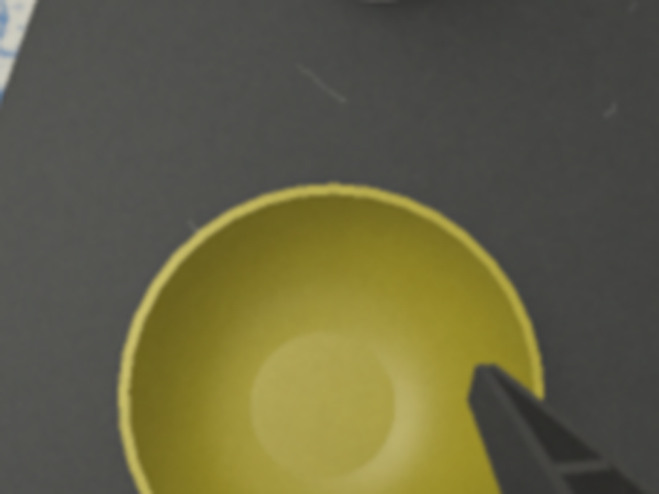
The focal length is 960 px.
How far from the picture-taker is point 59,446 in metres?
0.345

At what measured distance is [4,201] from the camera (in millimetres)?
364

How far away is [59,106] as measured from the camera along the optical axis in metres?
0.375

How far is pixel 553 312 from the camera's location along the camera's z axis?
37.1 cm

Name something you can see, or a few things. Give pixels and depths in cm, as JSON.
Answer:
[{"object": "bowl", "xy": [320, 396], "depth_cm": 35.3}]

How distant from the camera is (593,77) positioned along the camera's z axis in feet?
1.298
